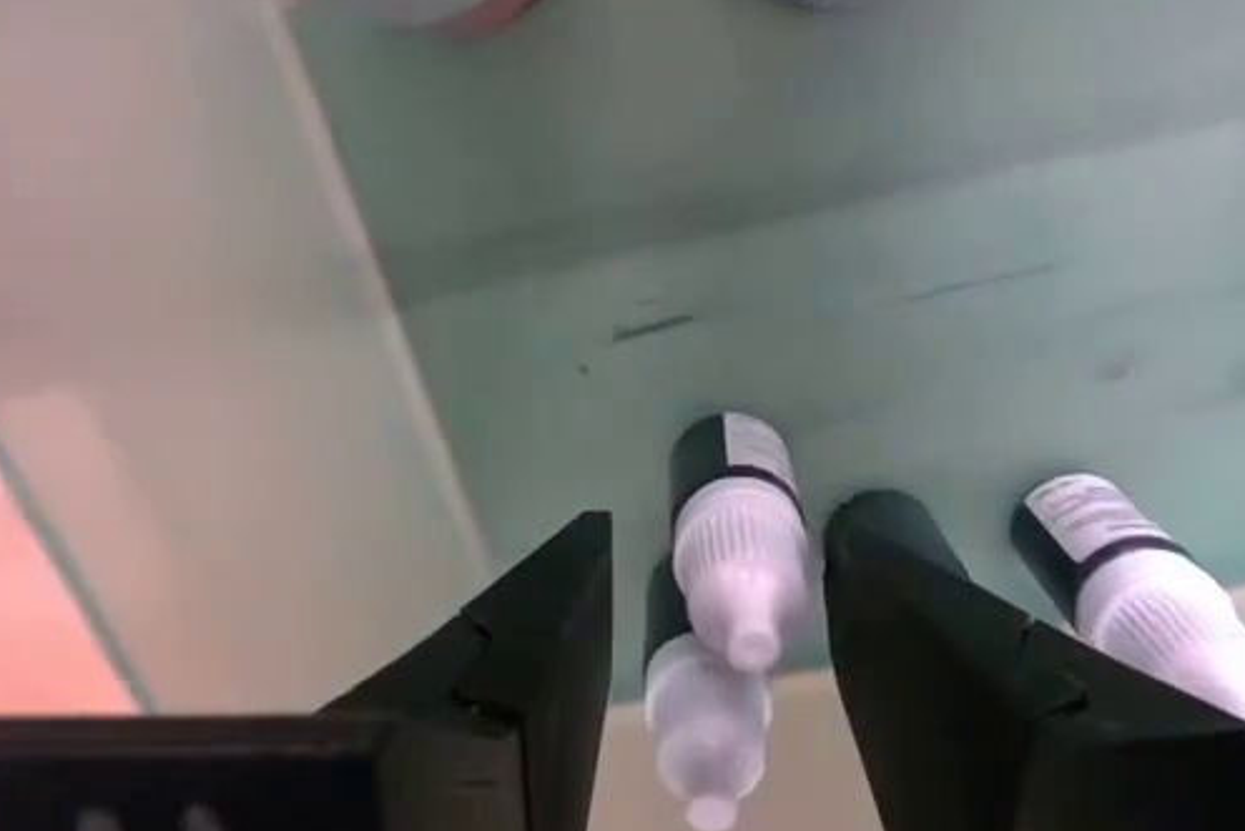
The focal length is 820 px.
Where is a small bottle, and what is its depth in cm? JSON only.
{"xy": [1140, 601], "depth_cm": 10.4}
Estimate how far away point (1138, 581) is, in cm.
10.5
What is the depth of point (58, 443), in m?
0.136
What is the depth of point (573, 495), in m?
0.137
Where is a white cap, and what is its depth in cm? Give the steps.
Location: (706, 699)
Edges: (658, 735), (764, 735)
Apparent size = 764 - 658 = 106 px
True size: about 1.3 cm
Distance = focal length * true size / apparent size = 820 * 1.3 / 106 = 10.1 cm
